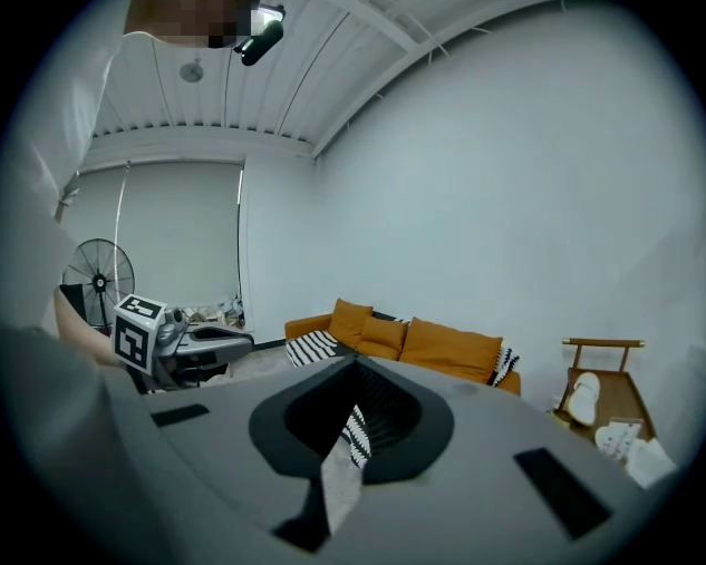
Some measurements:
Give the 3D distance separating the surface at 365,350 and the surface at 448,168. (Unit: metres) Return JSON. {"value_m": 1.416}
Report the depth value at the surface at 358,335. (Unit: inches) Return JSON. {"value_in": 54.3}
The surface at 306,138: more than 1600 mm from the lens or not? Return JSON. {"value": true}
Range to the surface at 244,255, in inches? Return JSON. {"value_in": 76.8}
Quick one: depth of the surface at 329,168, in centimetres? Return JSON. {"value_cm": 204.3}
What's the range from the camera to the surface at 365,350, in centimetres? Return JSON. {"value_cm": 124.1}
